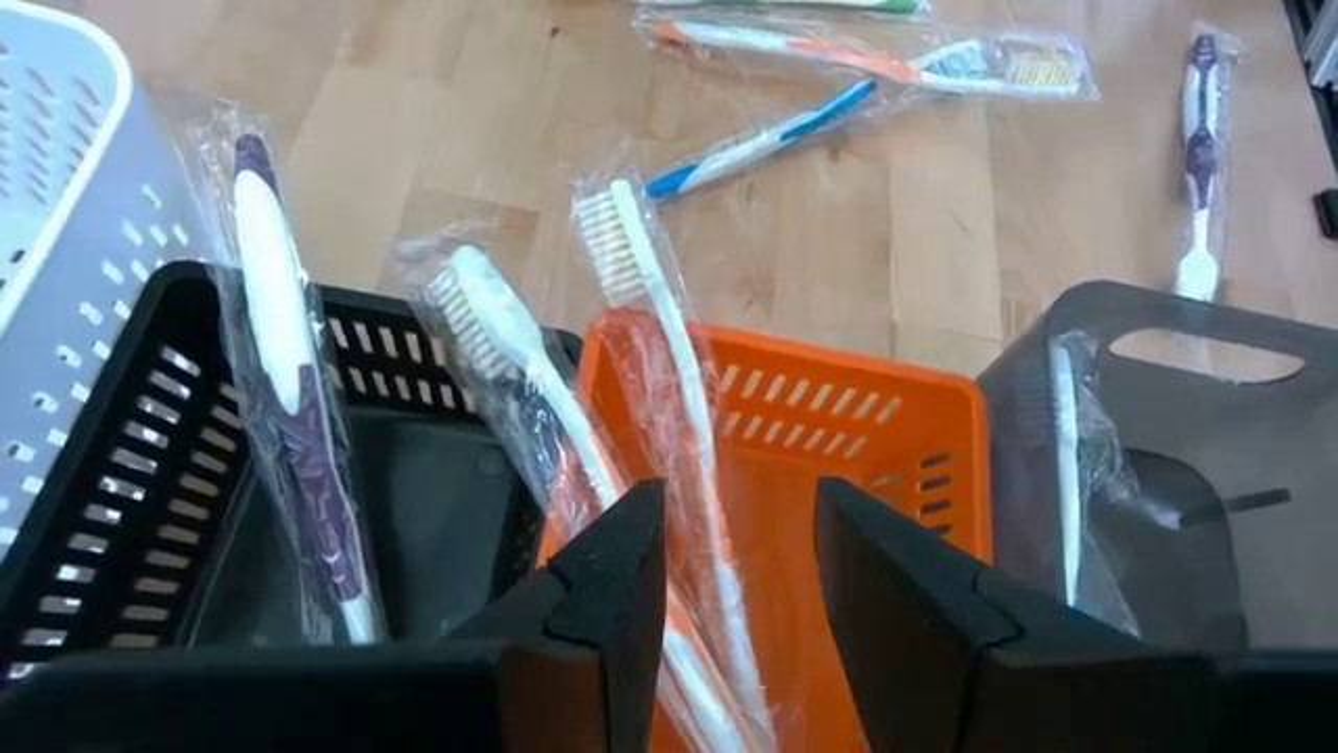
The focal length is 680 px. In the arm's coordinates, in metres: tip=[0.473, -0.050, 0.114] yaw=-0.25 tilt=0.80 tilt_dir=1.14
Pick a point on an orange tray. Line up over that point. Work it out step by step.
Orange tray: at (879, 419)
Spot straight below the gripper: (645, 596)
Offset right in the picture: about 0.066 m
Offset up in the picture: about 0.048 m
Picture right, in the arm's axes = (cos(yaw), sin(yaw)) = (cos(-0.25), sin(-0.25)) = (0.969, -0.247)
Picture up, in the arm's axes = (-sin(yaw), cos(yaw)) = (0.247, 0.969)
Move = offset right * picture right + offset up * picture up = 0.066 * (0.969, -0.247) + 0.048 * (0.247, 0.969) = (0.076, 0.030) m
Target = tip + move = (0.473, -0.050) + (0.076, 0.030) = (0.549, -0.020) m
Distance to move = sqrt(0.076^2 + 0.030^2) = 0.082 m
Lined up before moving (within 0.02 m)? 0.082 >= 0.02, so no
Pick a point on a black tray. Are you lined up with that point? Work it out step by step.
Black tray: at (126, 461)
Spot straight below the gripper: (645, 596)
Offset right in the picture: about -0.133 m
Offset up in the picture: about 0.024 m
Picture right, in the arm's axes = (cos(yaw), sin(yaw)) = (cos(-0.25), sin(-0.25)) = (0.969, -0.247)
Picture up, in the arm's axes = (-sin(yaw), cos(yaw)) = (0.247, 0.969)
Move = offset right * picture right + offset up * picture up = -0.133 * (0.969, -0.247) + 0.024 * (0.247, 0.969) = (-0.123, 0.056) m
Target = tip + move = (0.473, -0.050) + (-0.123, 0.056) = (0.350, 0.006) m
Distance to move = sqrt((-0.123)^2 + 0.056^2) = 0.135 m
Lined up (within 0.02 m)? 0.135 >= 0.02, so no
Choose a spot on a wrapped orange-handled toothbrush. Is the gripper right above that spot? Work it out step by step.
Wrapped orange-handled toothbrush: at (653, 358)
Spot straight below the gripper: (645, 596)
Offset right in the picture: about -0.007 m
Offset up in the picture: about 0.050 m
Picture right, in the arm's axes = (cos(yaw), sin(yaw)) = (cos(-0.25), sin(-0.25)) = (0.969, -0.247)
Picture up, in the arm's axes = (-sin(yaw), cos(yaw)) = (0.247, 0.969)
Move = offset right * picture right + offset up * picture up = -0.007 * (0.969, -0.247) + 0.050 * (0.247, 0.969) = (0.006, 0.050) m
Target = tip + move = (0.473, -0.050) + (0.006, 0.050) = (0.479, 0.000) m
Distance to move = sqrt(0.006^2 + 0.050^2) = 0.050 m
Lined up (within 0.02 m)? 0.050 >= 0.02, so no
